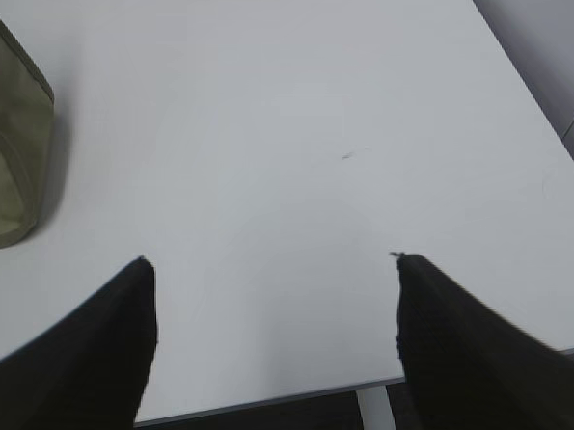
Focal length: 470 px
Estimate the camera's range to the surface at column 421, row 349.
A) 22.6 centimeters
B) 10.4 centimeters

B) 10.4 centimeters

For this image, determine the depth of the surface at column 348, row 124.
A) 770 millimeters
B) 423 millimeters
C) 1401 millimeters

B) 423 millimeters

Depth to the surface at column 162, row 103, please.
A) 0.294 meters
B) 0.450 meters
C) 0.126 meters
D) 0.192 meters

B) 0.450 meters

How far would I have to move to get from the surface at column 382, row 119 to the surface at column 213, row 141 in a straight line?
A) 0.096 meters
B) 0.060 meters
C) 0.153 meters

C) 0.153 meters

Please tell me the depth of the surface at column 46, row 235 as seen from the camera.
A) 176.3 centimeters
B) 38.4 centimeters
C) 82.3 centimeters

B) 38.4 centimeters

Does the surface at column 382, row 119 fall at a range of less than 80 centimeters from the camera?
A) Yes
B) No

A) Yes

